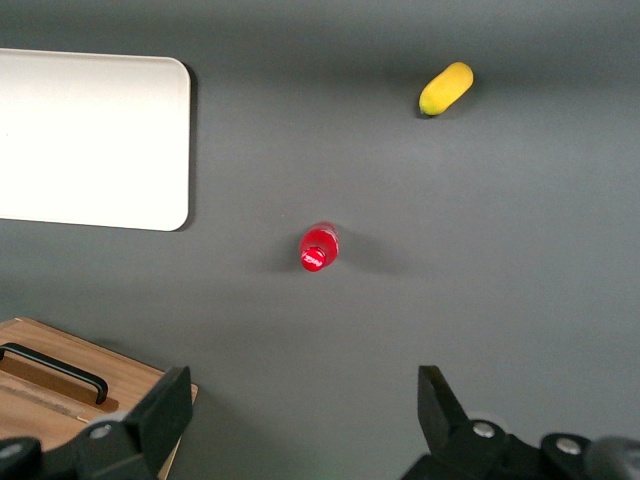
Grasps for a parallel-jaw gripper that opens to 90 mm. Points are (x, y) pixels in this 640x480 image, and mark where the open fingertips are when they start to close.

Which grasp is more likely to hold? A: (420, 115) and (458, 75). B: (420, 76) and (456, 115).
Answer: B

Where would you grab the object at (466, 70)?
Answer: [[429, 75], [458, 106]]

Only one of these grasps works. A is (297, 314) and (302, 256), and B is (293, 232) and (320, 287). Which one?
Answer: B

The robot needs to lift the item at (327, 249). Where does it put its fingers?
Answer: [[294, 244], [335, 265]]

